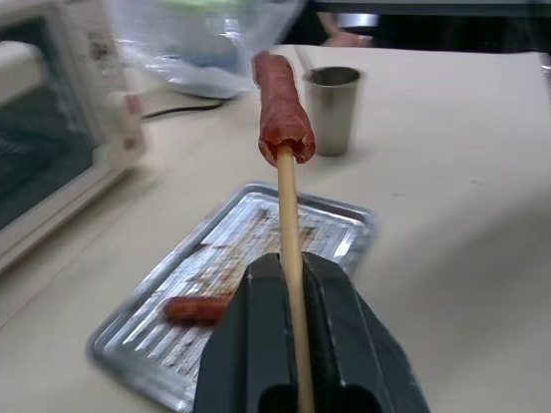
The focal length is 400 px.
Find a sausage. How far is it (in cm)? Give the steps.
Location: (205, 309)
Edges: (196, 296), (196, 321)
Size in pixels = 321 − 296 = 25 px
Real size ≈ 1.8 cm
Depth = focal length × real size / size in pixels = 400 × 1.8 / 25 = 28.8 cm
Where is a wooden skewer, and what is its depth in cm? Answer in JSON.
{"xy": [289, 228], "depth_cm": 9.9}
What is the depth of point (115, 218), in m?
0.41
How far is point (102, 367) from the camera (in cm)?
27.0
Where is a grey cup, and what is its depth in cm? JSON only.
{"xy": [327, 102], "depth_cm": 42.3}
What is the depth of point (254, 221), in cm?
37.8
